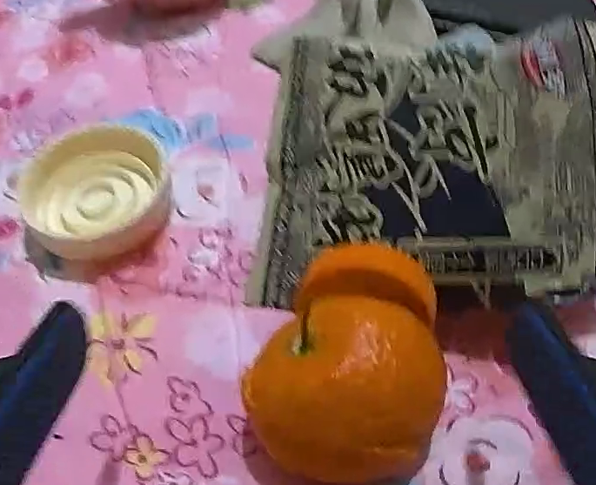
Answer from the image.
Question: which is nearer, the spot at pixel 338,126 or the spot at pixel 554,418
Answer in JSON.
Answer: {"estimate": "spot at pixel 554,418"}

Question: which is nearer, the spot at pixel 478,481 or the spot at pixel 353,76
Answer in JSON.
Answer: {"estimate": "spot at pixel 478,481"}

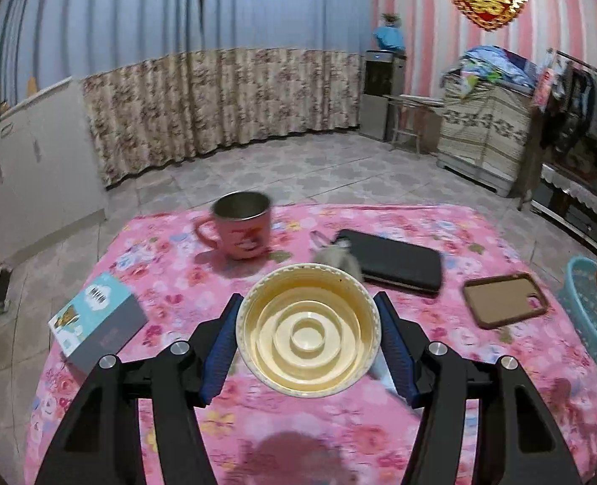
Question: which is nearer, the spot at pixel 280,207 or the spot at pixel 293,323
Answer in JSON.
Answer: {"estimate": "spot at pixel 293,323"}

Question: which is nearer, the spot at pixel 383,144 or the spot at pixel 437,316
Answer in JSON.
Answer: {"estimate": "spot at pixel 437,316"}

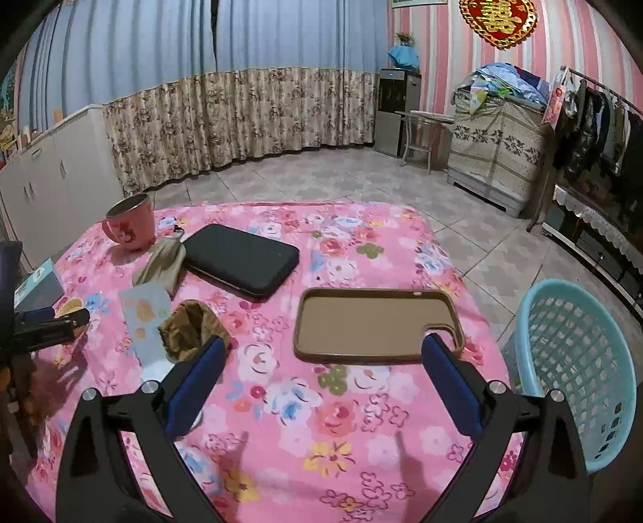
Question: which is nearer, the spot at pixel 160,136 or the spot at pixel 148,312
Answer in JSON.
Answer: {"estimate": "spot at pixel 148,312"}

